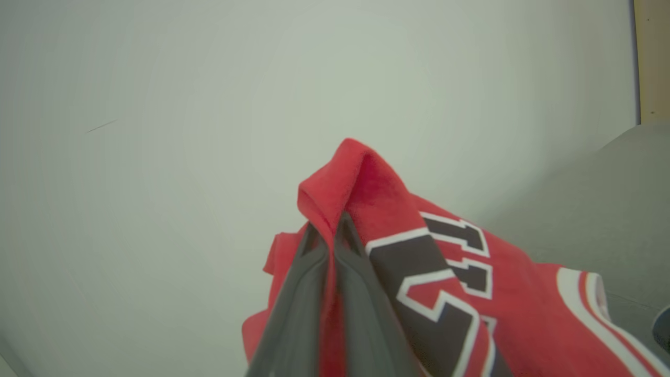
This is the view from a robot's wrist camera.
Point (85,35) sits 47.5cm from the camera.
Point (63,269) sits 48.9cm from the camera.
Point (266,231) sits 63.5cm from the camera.
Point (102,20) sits 48.1cm from the camera.
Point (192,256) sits 57.8cm from the camera.
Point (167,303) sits 56.4cm from the camera.
